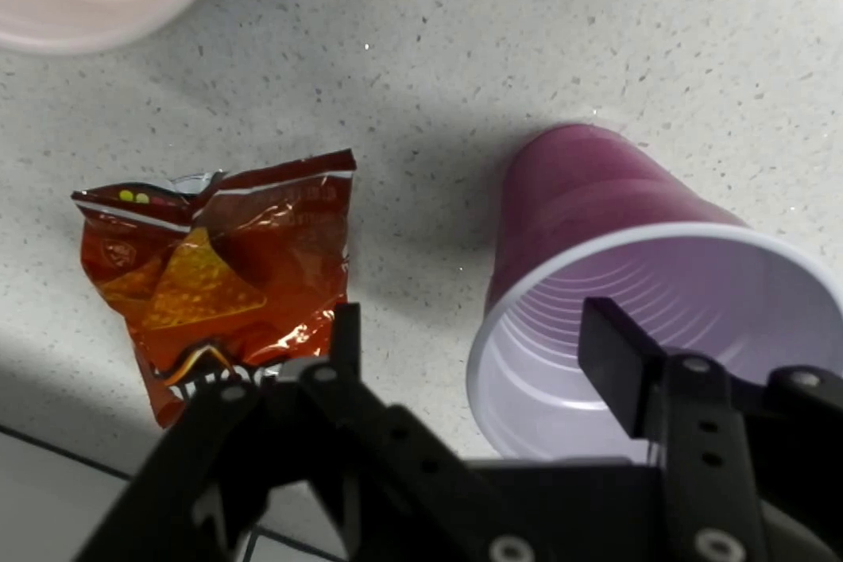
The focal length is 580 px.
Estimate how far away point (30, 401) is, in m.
0.36
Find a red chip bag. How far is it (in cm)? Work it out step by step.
Pixel: (234, 292)
Edges: (113, 309), (347, 274)
Apparent size = sqrt((347 - 113)**2 + (309 - 274)**2) = 237 px
Actual size ~ 9.3 cm
Distance from the camera = focal length * actual size / apparent size = 580 * 9.3 / 237 = 22.8 cm
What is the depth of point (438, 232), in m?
0.26
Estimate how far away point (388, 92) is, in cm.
23.3
